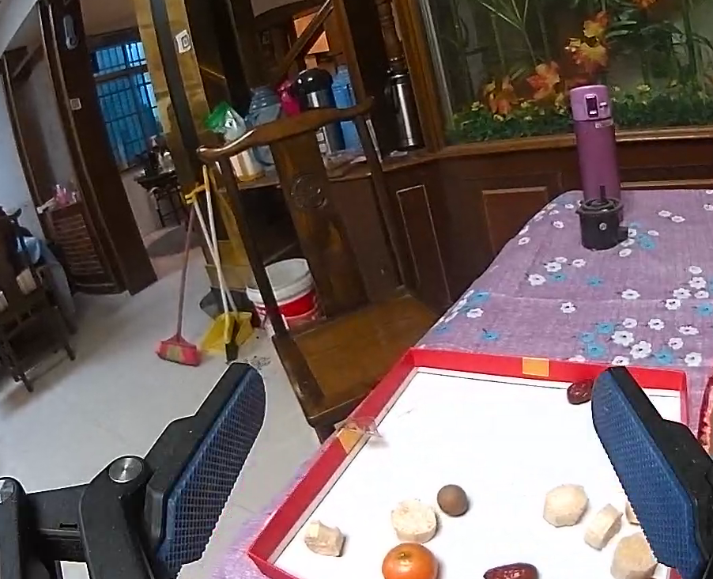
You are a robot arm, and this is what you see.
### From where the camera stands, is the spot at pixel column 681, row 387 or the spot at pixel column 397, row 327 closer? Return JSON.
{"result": "spot at pixel column 681, row 387"}

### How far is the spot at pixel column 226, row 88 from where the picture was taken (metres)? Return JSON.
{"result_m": 2.07}

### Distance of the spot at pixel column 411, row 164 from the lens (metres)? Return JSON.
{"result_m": 1.64}

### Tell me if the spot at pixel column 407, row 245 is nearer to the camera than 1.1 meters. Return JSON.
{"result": false}

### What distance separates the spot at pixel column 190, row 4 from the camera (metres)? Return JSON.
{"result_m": 1.83}

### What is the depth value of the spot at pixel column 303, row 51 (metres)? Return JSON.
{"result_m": 2.00}

